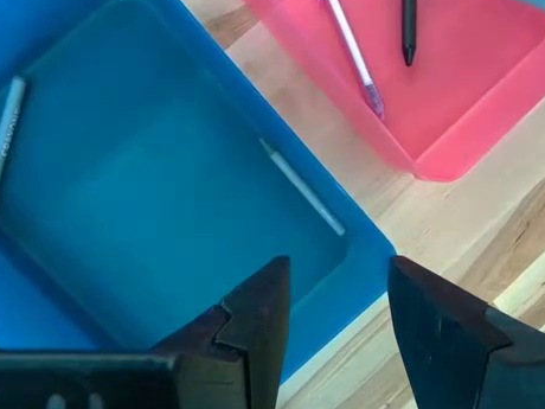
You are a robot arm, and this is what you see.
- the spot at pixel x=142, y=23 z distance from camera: 27 cm
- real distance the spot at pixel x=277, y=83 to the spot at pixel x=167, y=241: 13 cm
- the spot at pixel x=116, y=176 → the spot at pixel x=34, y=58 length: 9 cm
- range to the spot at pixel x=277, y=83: 27 cm
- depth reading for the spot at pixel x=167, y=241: 27 cm
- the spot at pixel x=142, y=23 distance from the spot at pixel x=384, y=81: 17 cm
